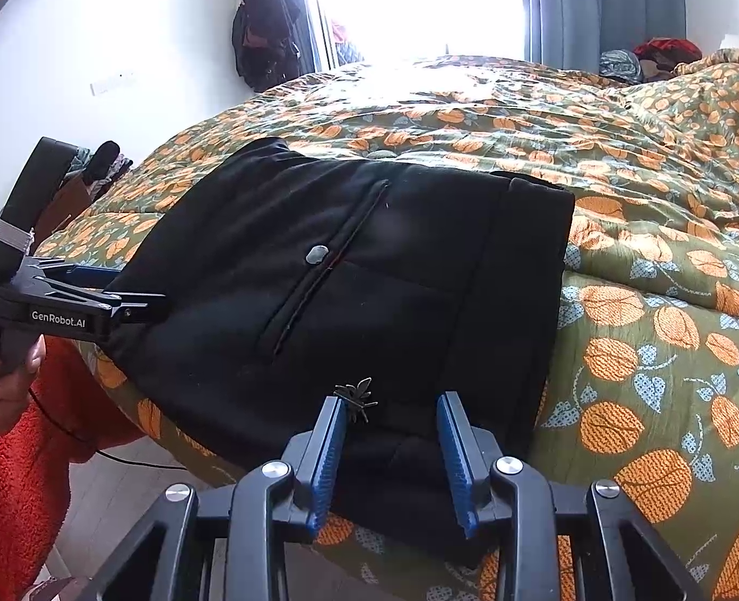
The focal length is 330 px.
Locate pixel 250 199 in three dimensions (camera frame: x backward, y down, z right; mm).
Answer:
(-237, -78, -92)

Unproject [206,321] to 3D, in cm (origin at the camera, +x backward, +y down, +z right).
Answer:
(-16.6, 1.0, -8.9)

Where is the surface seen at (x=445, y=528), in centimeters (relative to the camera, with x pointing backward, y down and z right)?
(-9.3, 7.8, 2.5)

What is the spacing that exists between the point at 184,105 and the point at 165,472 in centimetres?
233.2

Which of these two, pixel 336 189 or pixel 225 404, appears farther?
pixel 336 189

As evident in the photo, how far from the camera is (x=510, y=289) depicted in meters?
0.137

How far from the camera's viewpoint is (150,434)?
0.175 m

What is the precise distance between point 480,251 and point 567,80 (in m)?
1.402

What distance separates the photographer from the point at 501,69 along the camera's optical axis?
1.092 m

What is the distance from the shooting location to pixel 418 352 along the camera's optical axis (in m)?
0.131

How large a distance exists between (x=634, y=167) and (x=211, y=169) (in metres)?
0.633

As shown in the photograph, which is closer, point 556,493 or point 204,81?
point 556,493

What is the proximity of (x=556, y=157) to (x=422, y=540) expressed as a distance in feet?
1.404

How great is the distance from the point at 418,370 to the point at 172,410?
0.123 meters

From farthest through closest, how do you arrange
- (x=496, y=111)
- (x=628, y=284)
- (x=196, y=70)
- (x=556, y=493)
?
1. (x=196, y=70)
2. (x=496, y=111)
3. (x=628, y=284)
4. (x=556, y=493)

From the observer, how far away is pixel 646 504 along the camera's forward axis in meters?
0.076

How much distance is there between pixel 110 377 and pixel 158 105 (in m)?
2.361

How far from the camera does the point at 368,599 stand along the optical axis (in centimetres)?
38.7

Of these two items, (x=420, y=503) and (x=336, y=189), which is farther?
(x=336, y=189)

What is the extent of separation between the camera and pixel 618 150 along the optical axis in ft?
1.144

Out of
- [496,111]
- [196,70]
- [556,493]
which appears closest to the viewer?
[556,493]

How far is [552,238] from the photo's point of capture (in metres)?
0.142

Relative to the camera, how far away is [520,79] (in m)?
0.852
